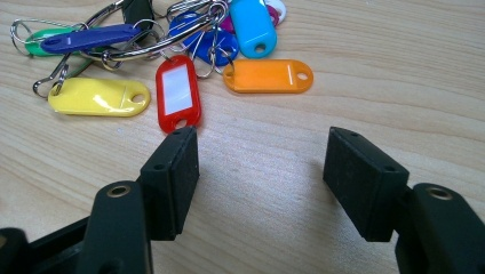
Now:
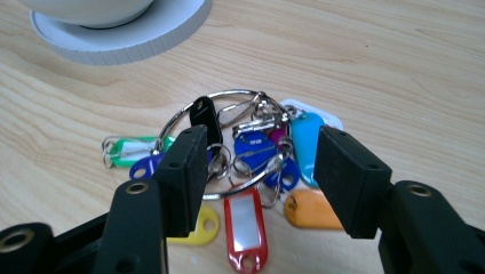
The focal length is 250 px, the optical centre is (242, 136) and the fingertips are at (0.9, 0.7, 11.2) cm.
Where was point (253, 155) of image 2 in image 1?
[185, 26]
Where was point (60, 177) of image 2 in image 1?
out of view
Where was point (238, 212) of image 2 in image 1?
[170, 83]
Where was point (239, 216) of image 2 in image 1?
[171, 84]
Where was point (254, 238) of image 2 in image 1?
[187, 103]
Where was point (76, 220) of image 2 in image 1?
out of view
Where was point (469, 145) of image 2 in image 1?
[411, 21]
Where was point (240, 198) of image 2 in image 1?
[173, 69]
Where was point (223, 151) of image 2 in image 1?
[156, 29]
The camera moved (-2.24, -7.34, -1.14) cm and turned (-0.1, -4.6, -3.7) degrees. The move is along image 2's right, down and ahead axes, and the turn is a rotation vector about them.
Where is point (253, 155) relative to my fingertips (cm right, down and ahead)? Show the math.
Match in image 1: (185, 26)
Lens distortion: small
With the camera's turn undone = (185, 26) rotated by (0.1, 4.6, 3.7) degrees = (213, 24)
Parallax in y = 24 - 155 = -131 px
Pixels from centre = 24 - 136 = -112 px
Depth = (focal length * move down - pixels from centre * move ahead) / parallax = (250 * (-7.34) - (-112) * (-1.14)) / (-131) = (-1835 - 127.68) / (-131) = -1962.68 / (-131) = 15.0 cm
Right of the camera = (x - centre x) * depth / focal length = (253 - 242) * 15.0 / 250 = 0.7 cm
Down from the camera = (y - centre y) * depth / focal length = (155 - 136) * 15.0 / 250 = 1.1 cm
Offset = (right, down, depth) - fingertips = (0.7, 1.1, 15.0) - (0.9, 0.7, 11.2) = (-0.2, 0.4, 3.8) cm
If I closed now, would that point be between the fingertips? no
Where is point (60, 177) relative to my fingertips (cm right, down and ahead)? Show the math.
Match in image 1: out of view, so can't triangulate
Estimated depth: about 16.1 cm
Right of the camera: about -11.9 cm
Down from the camera: about 2.7 cm
Offset = (right, down, depth) - fingertips = (-11.9, 2.7, 16.1) - (0.9, 0.7, 11.2) = (-12.8, 2.0, 4.9) cm
If I closed now, would that point be between the fingertips? no
